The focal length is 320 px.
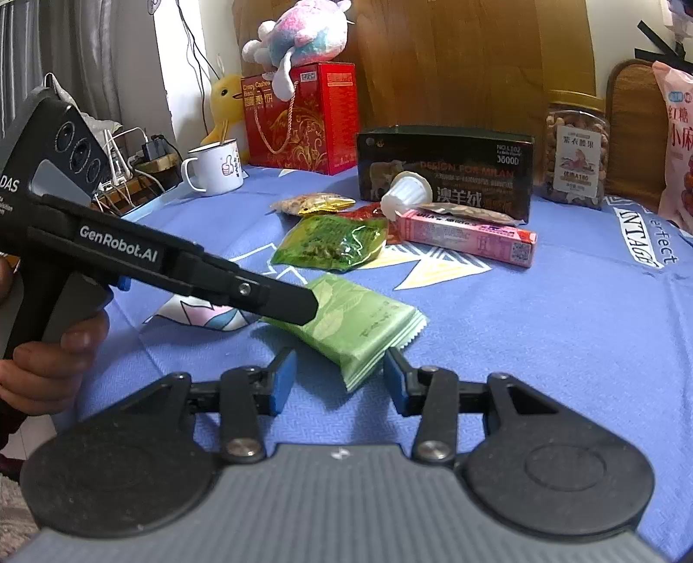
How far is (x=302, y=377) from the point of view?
16.5cm

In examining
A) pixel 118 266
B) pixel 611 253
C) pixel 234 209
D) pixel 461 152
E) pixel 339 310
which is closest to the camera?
pixel 118 266

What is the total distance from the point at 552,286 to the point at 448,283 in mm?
80

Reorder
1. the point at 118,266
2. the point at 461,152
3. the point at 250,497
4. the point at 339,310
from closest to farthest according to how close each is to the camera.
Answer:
the point at 250,497, the point at 118,266, the point at 339,310, the point at 461,152

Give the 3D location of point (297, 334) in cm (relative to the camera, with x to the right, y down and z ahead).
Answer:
(-2.2, 2.9, 16.8)

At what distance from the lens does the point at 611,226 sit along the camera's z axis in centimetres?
25.5

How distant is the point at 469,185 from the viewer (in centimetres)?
30.0

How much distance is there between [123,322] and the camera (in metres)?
0.227

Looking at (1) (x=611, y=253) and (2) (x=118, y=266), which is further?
(1) (x=611, y=253)

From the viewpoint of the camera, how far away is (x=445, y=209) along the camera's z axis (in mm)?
260

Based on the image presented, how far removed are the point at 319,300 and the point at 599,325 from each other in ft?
0.582

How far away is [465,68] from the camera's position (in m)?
0.404

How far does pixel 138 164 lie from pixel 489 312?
885 millimetres

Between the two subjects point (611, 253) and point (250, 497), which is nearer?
point (250, 497)

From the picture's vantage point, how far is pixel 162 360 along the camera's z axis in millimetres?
187

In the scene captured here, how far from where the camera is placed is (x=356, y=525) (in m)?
0.038

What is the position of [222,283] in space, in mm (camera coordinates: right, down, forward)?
(-46, 2, 121)

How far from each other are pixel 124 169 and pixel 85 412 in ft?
2.624

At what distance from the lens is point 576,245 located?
0.762ft

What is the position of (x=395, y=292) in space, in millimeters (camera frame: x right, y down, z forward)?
(38, 9, 218)

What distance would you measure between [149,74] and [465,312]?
0.946m

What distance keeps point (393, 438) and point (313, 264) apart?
6.27 inches

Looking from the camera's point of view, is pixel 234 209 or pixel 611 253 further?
pixel 234 209
